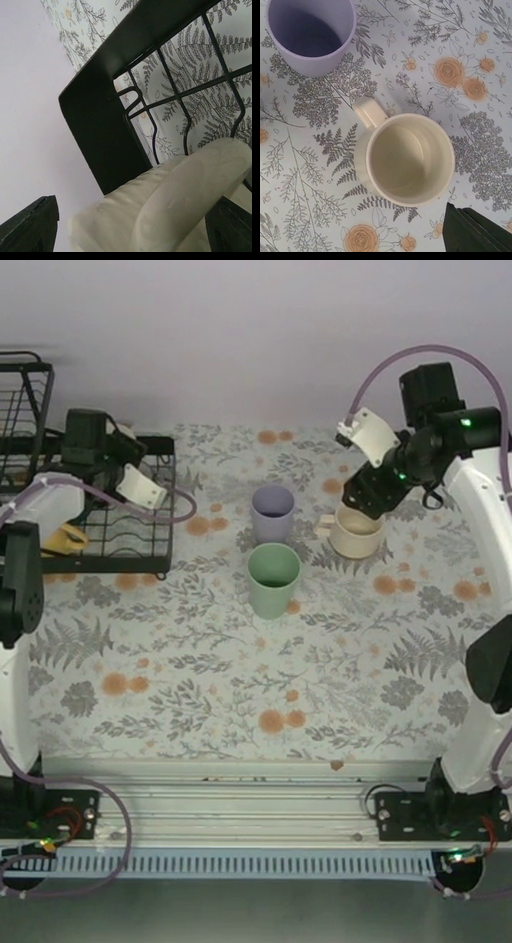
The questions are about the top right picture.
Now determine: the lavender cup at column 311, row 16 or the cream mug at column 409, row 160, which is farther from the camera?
Of the lavender cup at column 311, row 16 and the cream mug at column 409, row 160, the more remote from the camera is the cream mug.

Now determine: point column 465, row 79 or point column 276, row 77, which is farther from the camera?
Of point column 465, row 79 and point column 276, row 77, the more remote from the camera is point column 465, row 79.

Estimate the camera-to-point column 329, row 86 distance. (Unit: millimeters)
The camera sees point column 329, row 86 at a depth of 339 mm.

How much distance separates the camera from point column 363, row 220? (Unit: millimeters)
Point column 363, row 220 appears at a camera distance of 334 mm.

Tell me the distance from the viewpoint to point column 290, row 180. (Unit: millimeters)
In this image, the depth of point column 290, row 180 is roughly 318 mm.

